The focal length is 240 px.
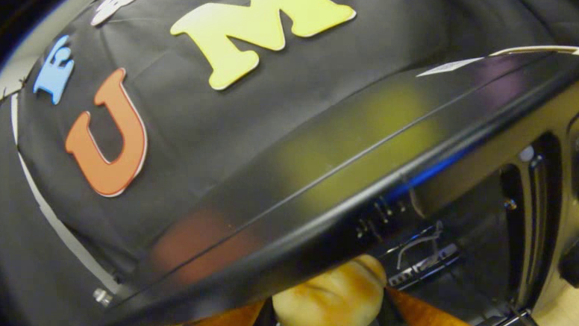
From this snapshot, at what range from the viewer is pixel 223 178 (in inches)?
18.07

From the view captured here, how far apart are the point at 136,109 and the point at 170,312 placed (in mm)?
566

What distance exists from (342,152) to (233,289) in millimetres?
57

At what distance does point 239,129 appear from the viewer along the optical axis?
45.1 cm

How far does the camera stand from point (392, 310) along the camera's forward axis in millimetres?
90

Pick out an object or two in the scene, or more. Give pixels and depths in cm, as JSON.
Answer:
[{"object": "glossy black toaster oven", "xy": [363, 171], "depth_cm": 5.4}, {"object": "round golden-brown bread bun", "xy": [330, 303], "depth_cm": 9.8}]

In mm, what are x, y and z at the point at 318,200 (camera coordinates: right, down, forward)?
(7, 10, 55)

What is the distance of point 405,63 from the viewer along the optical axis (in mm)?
394

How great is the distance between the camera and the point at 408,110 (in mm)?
77

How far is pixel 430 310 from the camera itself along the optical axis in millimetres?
82

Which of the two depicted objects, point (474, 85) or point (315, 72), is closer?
point (474, 85)

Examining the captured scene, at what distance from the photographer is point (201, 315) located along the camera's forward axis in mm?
58

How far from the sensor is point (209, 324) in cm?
8.5

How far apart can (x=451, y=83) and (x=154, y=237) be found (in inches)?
24.49

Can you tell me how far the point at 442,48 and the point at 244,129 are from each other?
1.463ft

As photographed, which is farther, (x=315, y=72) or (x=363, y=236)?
(x=315, y=72)

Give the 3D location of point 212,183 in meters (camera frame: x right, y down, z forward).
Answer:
(-0.152, 0.042, 0.464)

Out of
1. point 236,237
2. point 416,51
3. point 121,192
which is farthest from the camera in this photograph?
point 121,192
